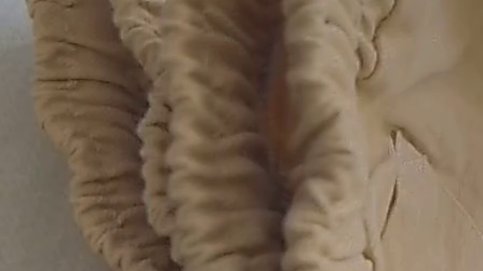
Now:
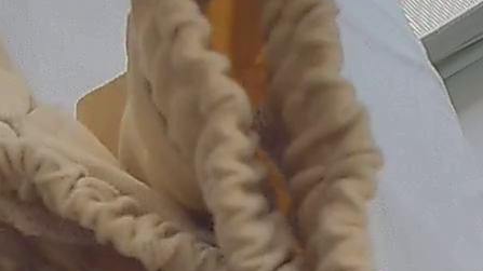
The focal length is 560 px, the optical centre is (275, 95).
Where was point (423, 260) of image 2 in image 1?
out of view
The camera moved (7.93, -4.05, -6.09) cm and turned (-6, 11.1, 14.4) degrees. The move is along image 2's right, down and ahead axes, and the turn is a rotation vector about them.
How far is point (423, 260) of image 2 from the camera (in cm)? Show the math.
In image 1: out of view, so can't triangulate
Depth by eye: about 57.2 cm
